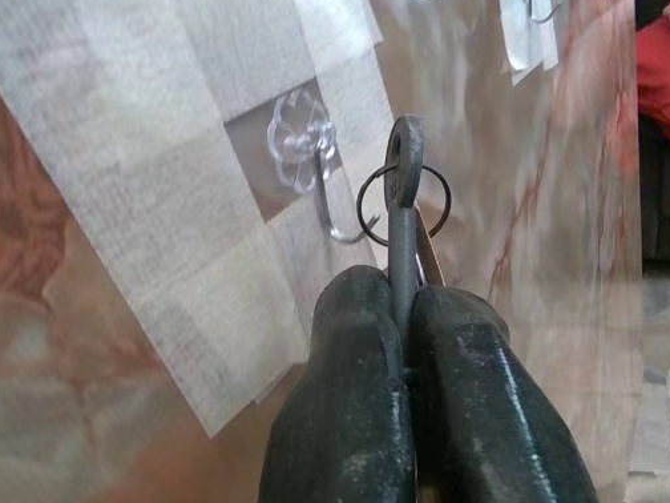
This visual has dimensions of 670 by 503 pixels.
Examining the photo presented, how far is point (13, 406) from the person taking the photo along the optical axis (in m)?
0.078

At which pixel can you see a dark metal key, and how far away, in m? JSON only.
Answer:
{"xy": [403, 217], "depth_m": 0.101}

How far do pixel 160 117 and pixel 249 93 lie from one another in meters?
0.022

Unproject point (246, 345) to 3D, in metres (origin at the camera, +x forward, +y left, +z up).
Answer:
(0.113, 0.018, -0.020)

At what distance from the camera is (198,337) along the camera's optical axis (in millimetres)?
103

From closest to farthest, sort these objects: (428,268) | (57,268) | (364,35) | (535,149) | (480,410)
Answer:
1. (480,410)
2. (57,268)
3. (428,268)
4. (364,35)
5. (535,149)

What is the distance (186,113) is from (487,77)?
14.9cm

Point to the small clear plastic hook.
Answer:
(321, 172)

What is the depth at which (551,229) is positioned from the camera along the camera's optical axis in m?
0.303

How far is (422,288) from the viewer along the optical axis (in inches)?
3.82

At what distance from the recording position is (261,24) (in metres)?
0.113

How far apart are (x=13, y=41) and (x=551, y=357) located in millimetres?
307

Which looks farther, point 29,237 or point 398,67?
point 398,67

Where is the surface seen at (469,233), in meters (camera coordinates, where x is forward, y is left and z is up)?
(0.203, -0.051, 0.007)

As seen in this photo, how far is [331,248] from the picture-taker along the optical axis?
13.5 cm

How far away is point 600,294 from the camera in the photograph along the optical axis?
17.88 inches

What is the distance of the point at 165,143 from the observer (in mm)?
96

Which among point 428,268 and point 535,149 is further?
point 535,149
